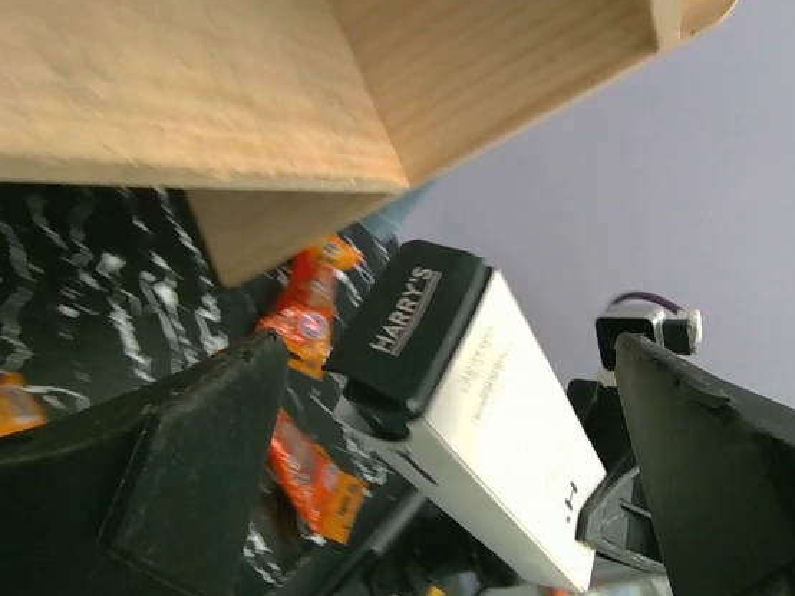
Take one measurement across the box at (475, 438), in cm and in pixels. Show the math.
Physical span ≈ 6.6 cm
Opposite edges: (428, 495), (545, 357)
Span in pixels = √((545 − 428)² + (495 − 357)²) = 181 px
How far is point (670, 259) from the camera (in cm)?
77.8
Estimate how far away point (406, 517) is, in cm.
61.1
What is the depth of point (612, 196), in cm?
79.1
